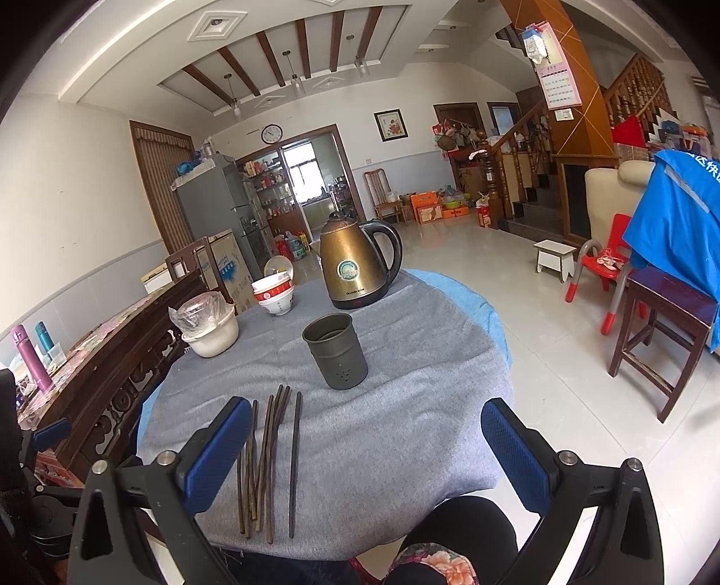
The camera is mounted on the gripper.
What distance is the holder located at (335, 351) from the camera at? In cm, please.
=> About 39.4 cm from the camera.
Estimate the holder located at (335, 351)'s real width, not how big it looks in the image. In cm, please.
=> Something like 7.2 cm.
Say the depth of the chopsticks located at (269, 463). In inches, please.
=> I'd estimate 12.6 in.
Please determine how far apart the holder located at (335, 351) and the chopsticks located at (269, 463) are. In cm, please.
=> That's roughly 18.6 cm.
